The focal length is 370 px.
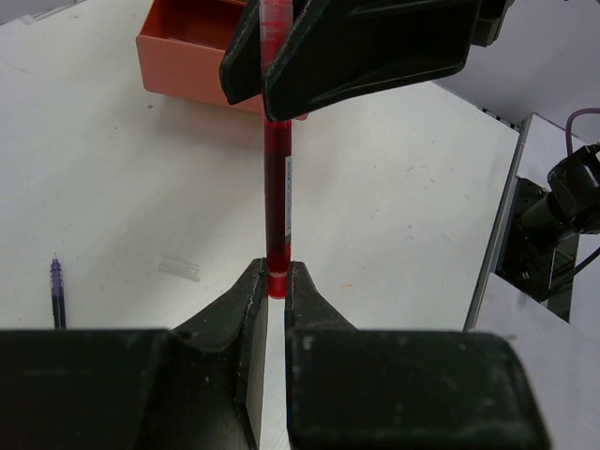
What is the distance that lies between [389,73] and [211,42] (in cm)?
39.7

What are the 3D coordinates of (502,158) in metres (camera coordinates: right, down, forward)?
(0.349, -0.116, 0.606)

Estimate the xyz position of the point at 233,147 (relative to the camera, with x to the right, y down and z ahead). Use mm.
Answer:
(-77, -106, 482)

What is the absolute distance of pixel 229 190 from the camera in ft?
1.468

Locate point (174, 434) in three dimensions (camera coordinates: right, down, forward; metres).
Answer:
(-0.014, 0.024, 0.042)

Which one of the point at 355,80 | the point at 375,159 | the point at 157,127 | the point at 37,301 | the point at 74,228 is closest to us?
the point at 355,80

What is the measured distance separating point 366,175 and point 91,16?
47.1 centimetres

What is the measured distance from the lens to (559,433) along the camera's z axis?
15.39 inches

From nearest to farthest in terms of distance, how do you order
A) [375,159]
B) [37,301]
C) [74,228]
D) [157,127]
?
[37,301] → [74,228] → [157,127] → [375,159]

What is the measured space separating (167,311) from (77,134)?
0.813 ft

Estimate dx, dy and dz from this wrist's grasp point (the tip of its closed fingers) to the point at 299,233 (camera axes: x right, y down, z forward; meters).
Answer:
(0.013, -0.010, 0.291)

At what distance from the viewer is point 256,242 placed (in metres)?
0.421

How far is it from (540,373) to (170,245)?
44.6cm

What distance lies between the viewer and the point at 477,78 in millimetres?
687

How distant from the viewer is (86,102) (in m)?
0.462

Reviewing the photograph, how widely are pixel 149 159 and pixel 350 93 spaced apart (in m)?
0.375

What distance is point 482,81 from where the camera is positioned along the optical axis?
685 millimetres

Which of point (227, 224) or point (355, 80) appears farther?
point (227, 224)

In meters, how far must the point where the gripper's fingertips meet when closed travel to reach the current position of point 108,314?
0.266

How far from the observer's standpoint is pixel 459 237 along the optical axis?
0.497 metres

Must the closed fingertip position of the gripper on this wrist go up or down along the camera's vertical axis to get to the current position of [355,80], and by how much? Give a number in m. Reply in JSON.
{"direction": "up", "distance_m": 0.066}

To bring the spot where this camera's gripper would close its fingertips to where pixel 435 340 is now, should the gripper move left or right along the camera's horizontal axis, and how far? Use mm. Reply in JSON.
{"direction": "right", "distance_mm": 19}

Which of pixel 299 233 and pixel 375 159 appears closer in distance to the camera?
pixel 299 233

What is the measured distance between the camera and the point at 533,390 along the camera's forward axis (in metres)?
0.410

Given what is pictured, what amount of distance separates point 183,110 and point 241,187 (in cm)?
14.4

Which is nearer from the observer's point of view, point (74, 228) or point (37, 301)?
point (37, 301)

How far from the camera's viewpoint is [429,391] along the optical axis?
0.031 meters
